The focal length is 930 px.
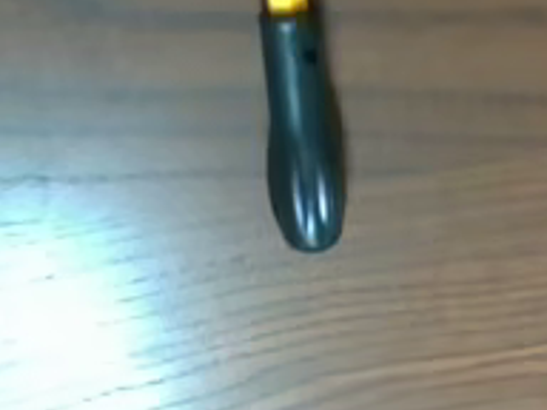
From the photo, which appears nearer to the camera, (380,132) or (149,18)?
(149,18)

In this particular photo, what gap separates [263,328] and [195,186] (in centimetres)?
5.8

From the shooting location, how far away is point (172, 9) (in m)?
0.270

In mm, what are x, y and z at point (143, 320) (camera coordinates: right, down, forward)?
(-44, 38, 313)

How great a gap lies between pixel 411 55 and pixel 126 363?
14.0 cm

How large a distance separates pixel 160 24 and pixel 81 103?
35mm

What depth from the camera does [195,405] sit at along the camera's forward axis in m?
0.330

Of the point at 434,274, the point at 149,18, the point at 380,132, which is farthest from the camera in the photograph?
the point at 434,274

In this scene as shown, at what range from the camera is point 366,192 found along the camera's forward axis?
0.304 metres

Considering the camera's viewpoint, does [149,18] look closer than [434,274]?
Yes

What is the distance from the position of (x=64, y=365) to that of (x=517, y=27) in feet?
0.603

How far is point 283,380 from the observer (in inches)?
12.99

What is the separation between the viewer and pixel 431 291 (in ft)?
1.060

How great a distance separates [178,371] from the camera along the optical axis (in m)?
0.323

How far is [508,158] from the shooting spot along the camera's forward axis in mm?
305

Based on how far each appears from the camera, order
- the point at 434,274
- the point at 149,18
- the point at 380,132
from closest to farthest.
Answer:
the point at 149,18 → the point at 380,132 → the point at 434,274

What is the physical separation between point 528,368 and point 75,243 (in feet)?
0.535

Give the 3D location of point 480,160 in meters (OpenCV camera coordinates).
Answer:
(0.064, -0.015, 0.305)

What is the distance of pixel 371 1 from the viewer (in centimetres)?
27.7

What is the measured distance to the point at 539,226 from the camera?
31.8 cm

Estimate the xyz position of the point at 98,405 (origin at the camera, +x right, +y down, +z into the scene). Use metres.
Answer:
(-0.062, 0.069, 0.325)

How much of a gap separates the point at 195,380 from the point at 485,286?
0.103m
